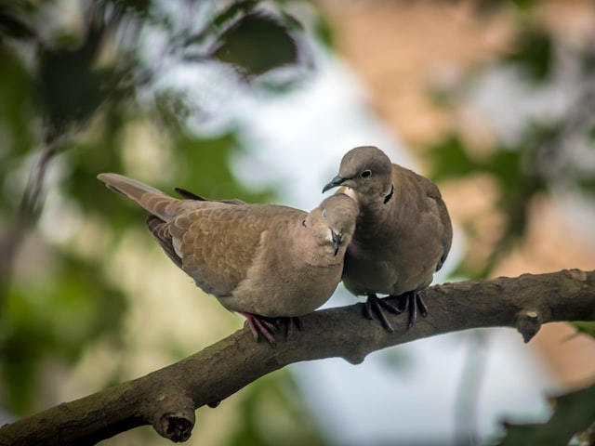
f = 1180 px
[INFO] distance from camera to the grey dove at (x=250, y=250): 102 cm
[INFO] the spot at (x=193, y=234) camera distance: 109 cm
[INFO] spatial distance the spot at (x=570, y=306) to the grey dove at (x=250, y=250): 29 cm
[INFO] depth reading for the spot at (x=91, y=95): 68 cm
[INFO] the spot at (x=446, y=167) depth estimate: 151 cm
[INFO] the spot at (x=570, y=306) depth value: 106 cm
